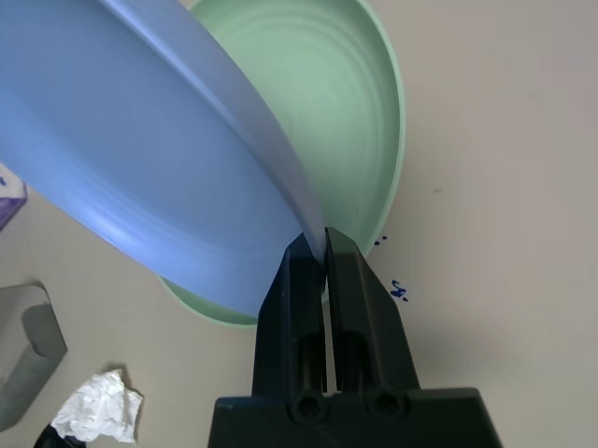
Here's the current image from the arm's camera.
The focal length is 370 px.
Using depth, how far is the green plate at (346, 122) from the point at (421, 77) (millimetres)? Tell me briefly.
I'd say 41mm.
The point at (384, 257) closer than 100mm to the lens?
no
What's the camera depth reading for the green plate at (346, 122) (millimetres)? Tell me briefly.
That's 189mm.
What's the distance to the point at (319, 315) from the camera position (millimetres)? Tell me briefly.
90mm from the camera.
